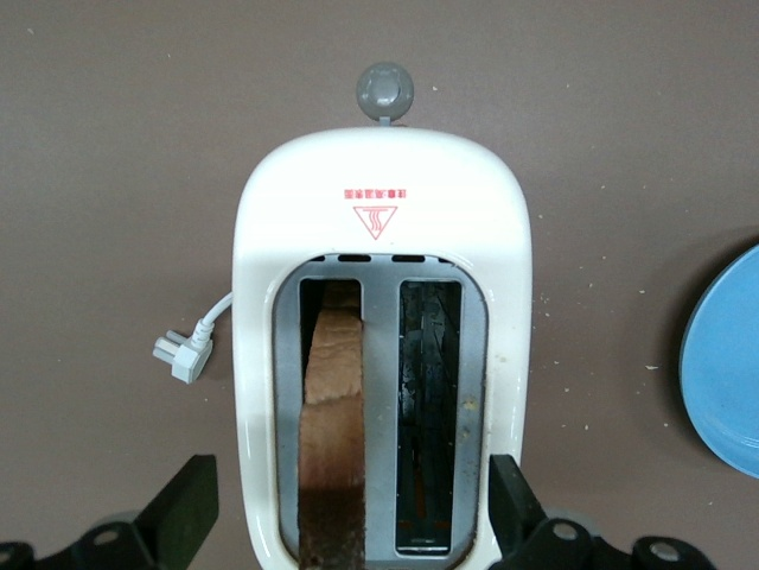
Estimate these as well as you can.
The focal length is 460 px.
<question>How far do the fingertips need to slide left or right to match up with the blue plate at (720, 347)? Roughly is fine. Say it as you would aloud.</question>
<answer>Twenty-six centimetres right</answer>
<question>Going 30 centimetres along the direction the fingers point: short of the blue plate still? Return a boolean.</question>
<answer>False</answer>
